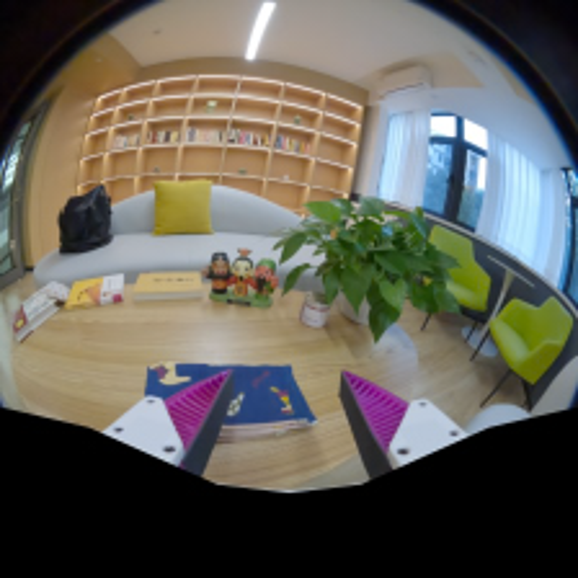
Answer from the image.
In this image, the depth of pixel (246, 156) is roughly 2.5 metres.
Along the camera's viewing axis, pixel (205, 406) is 0.1 metres out.
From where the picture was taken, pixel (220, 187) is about 1.5 metres away.
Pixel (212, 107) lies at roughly 2.0 metres from the camera.
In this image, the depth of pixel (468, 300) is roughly 1.4 metres.
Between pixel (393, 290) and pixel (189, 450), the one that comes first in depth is pixel (189, 450).
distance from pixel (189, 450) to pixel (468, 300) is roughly 2.1 metres
